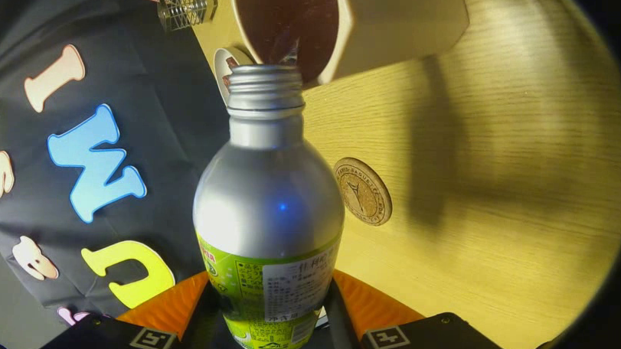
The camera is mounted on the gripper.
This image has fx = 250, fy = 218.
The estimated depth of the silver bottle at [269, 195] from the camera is 7.9 cm.
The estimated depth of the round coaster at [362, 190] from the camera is 31.6 cm.
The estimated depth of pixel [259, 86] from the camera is 7.6 cm.
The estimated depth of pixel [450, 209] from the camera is 21.2 cm.
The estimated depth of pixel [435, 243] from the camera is 25.0 cm.
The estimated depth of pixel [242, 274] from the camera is 8.5 cm.
